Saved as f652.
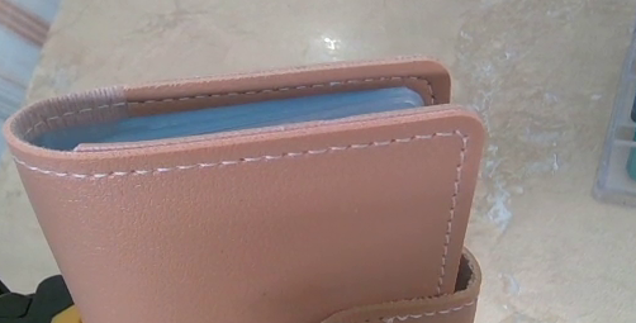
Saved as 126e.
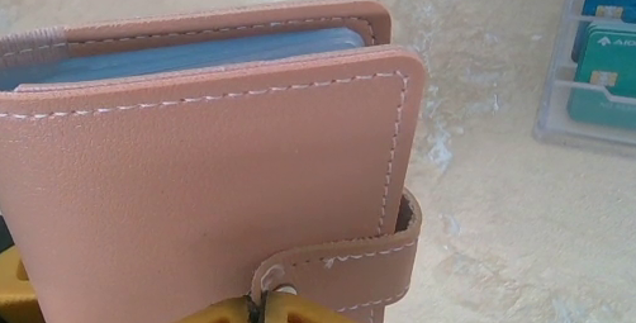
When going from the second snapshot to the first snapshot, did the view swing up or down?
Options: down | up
up
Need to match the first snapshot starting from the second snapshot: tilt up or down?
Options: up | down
up
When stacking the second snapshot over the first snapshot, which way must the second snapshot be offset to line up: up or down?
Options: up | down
down
